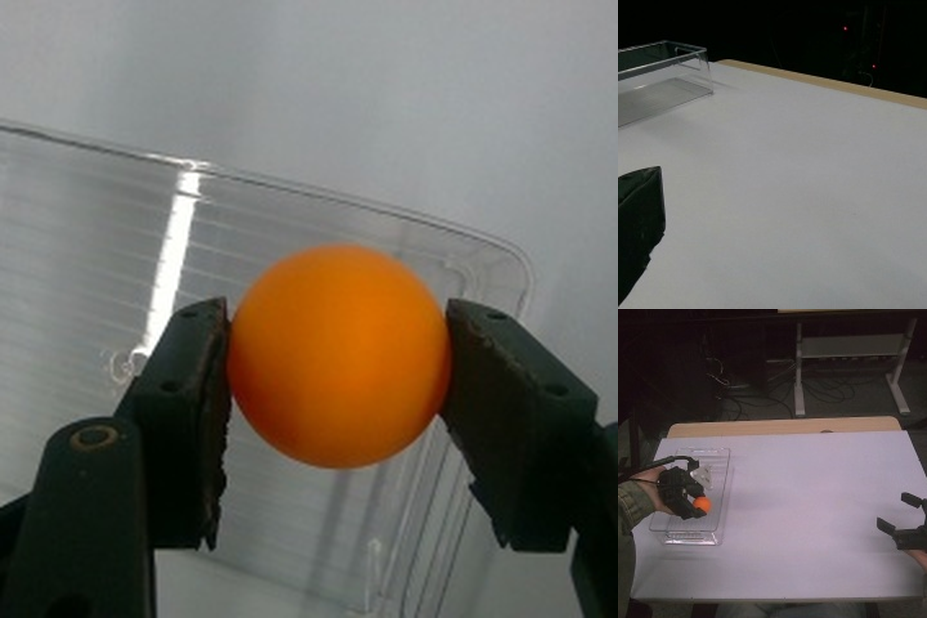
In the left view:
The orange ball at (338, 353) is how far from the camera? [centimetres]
7.8 centimetres
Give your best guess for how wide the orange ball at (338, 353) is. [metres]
0.034 metres
